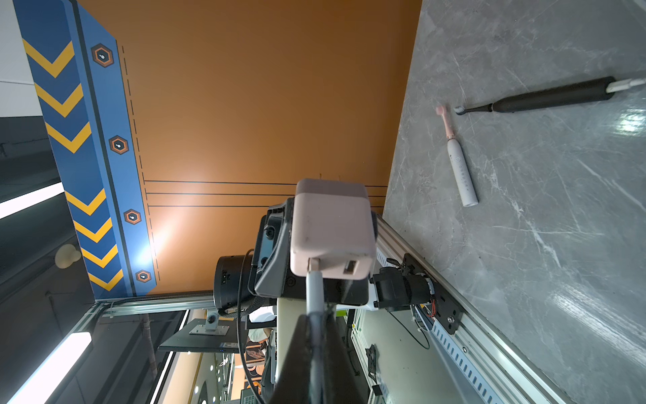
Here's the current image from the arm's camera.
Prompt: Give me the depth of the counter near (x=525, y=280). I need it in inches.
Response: ~13.9 in

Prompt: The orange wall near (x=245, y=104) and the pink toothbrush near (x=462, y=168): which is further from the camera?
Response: The orange wall

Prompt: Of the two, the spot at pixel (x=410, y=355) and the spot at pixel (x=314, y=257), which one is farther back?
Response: The spot at pixel (x=410, y=355)

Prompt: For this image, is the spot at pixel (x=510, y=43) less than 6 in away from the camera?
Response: No

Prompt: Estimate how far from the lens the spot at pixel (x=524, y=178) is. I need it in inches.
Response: ~14.0 in

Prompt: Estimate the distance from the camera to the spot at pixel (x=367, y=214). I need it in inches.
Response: ~4.4 in

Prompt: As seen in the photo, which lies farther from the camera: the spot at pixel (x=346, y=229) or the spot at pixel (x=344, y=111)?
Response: The spot at pixel (x=344, y=111)

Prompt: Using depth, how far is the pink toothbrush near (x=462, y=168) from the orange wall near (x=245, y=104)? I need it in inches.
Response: ~21.8 in

